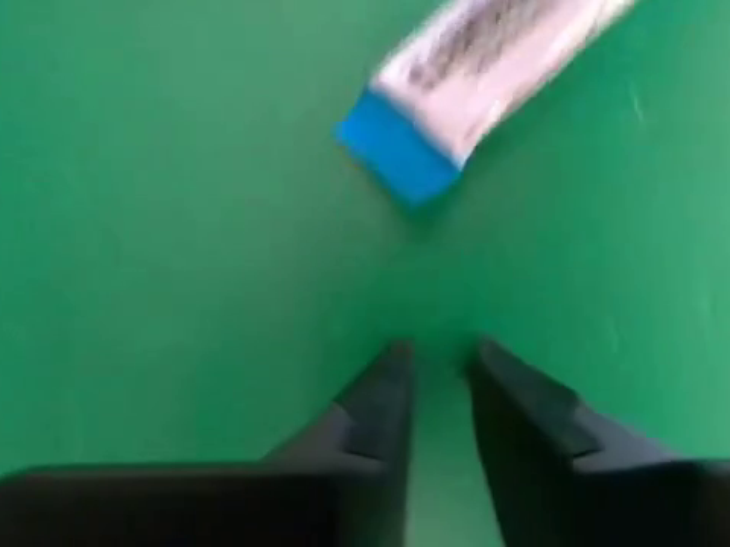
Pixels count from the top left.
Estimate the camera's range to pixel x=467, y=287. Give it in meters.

Approximately 0.110 meters.

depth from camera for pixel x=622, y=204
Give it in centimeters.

Approximately 10.7 centimeters.

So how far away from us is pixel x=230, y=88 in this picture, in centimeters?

Approximately 11.4 centimeters.

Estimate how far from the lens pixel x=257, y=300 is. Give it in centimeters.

Approximately 11.4 centimeters.

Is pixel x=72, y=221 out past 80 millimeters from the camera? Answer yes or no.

Yes.

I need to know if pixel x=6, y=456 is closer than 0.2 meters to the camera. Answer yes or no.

Yes.

